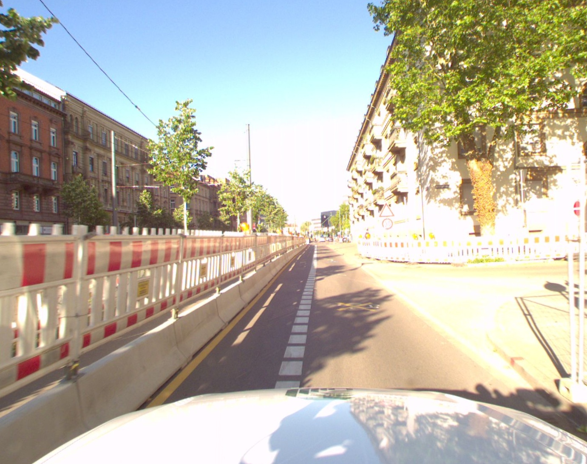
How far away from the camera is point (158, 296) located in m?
4.66

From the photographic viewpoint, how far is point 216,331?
6.40 m

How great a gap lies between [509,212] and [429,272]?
11.3 metres

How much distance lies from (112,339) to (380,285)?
9886 mm

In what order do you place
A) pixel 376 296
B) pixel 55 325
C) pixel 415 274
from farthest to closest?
pixel 415 274 → pixel 376 296 → pixel 55 325

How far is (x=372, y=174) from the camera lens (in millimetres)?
47452

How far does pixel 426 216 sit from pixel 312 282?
43.0ft

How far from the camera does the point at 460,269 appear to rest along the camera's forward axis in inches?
587

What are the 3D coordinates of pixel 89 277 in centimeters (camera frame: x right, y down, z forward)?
(-154, 34, 322)

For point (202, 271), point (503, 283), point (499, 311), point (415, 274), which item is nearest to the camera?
point (202, 271)

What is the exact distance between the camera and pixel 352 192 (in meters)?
68.6

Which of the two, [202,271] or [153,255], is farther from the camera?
[202,271]

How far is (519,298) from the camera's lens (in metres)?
8.51

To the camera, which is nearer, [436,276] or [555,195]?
[436,276]

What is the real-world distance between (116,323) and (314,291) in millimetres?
7866

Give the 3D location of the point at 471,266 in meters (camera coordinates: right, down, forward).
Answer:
(6.94, 1.33, 15.62)

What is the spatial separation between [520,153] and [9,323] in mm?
25382

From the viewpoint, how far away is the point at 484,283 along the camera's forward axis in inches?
430

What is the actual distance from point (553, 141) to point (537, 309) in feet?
64.3

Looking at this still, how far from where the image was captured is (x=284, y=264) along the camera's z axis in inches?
818

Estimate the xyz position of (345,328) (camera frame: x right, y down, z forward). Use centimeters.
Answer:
(88, 159, 680)

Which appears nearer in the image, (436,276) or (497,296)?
(497,296)

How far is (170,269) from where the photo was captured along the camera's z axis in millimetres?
4957
